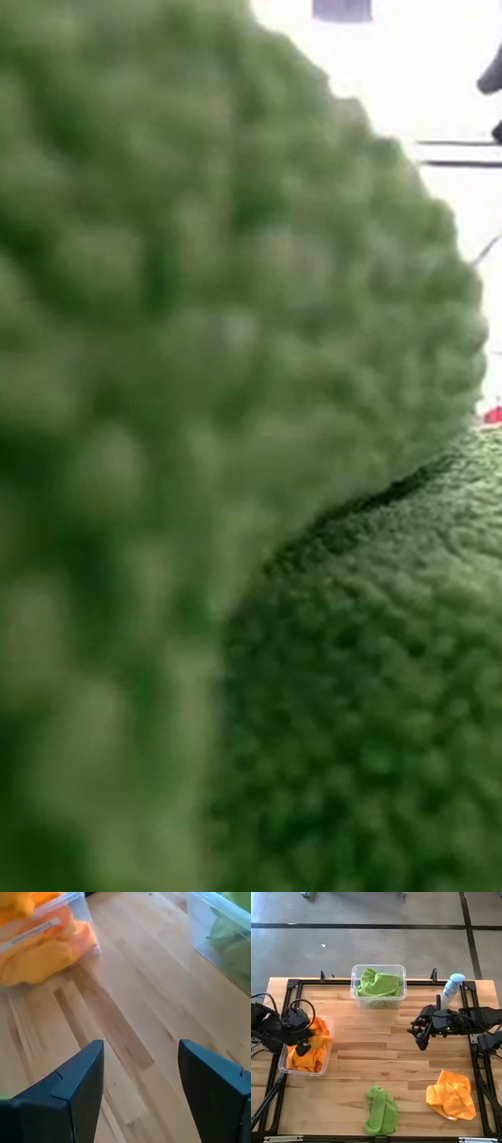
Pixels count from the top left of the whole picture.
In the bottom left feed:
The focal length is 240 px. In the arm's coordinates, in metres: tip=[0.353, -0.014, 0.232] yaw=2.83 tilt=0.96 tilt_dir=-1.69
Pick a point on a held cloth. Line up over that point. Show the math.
Held cloth: pixel (0, 894)
Spot straight below the gripper: (181, 1124)
Gap right in the image ≈ -0.219 m
Gap up in the image ≈ 0.302 m
Image right, in the arm's axes = (cos(yaw), sin(yaw)) = (cos(2.83), sin(2.83)) = (-0.952, 0.307)
Image up, in the arm's axes = (-sin(yaw), cos(yaw)) = (-0.307, -0.952)
Move = gap right · image right + gap up · image up = -0.219 · (-0.952, 0.307) + 0.302 · (-0.307, -0.952) = (0.116, -0.355) m
Target = tip + move = (0.353, -0.014) + (0.116, -0.355) = (0.469, -0.369) m
Distance to move = √(0.116² + (-0.355)²) = 0.373 m
Lined up to begin with (within 0.02 m)? 0.373 ≥ 0.02, so no
